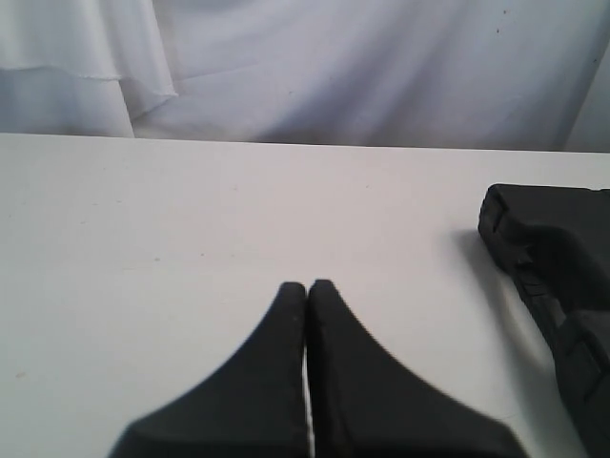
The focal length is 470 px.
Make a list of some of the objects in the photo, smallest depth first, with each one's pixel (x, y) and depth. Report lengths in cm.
black plastic case: [554, 243]; 40.5 cm
white curtain: [453, 73]; 81.4 cm

